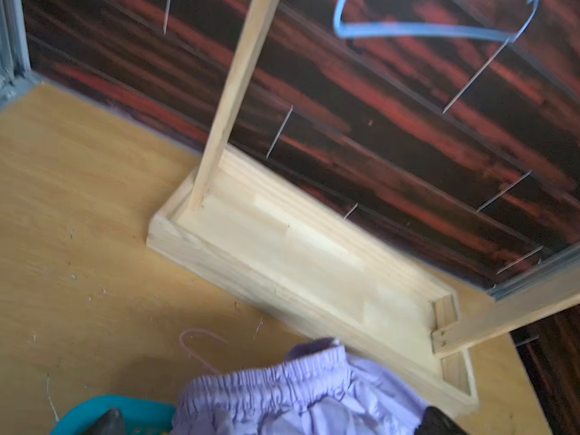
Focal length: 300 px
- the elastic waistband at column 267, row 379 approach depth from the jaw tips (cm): 11.0
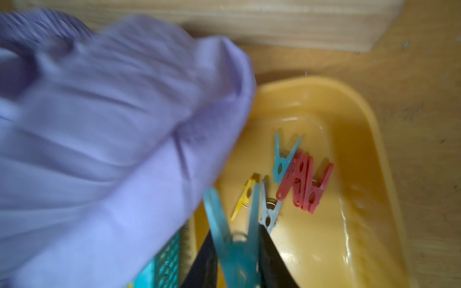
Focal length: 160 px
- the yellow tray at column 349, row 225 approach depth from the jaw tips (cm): 5.1
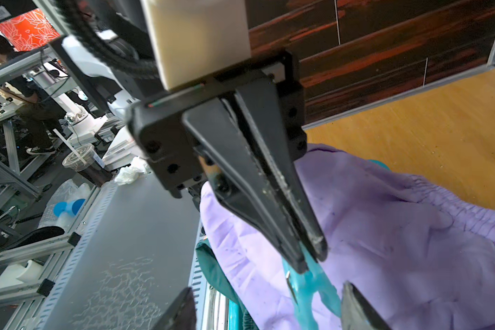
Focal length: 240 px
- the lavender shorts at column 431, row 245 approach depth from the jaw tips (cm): 10.1
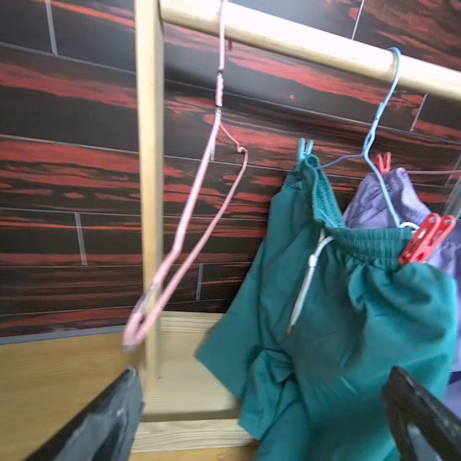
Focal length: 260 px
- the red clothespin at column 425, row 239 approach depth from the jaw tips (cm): 14.2
